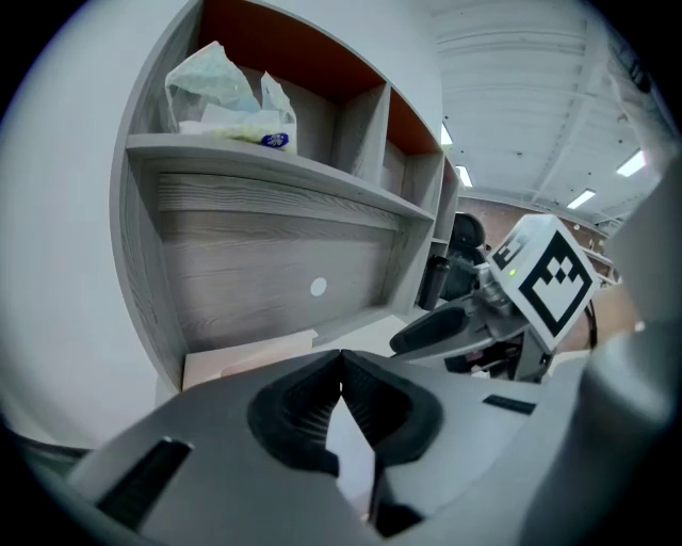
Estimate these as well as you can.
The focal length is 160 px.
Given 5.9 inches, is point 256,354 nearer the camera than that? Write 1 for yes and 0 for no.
0
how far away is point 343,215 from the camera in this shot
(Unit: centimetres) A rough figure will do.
Approx. 36 centimetres.
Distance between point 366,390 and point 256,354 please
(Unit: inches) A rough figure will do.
Approx. 9 inches.
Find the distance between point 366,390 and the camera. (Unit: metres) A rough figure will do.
Approx. 0.07 metres.
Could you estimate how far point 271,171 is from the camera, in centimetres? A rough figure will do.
Approx. 17 centimetres.
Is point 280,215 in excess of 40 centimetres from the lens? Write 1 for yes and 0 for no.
0
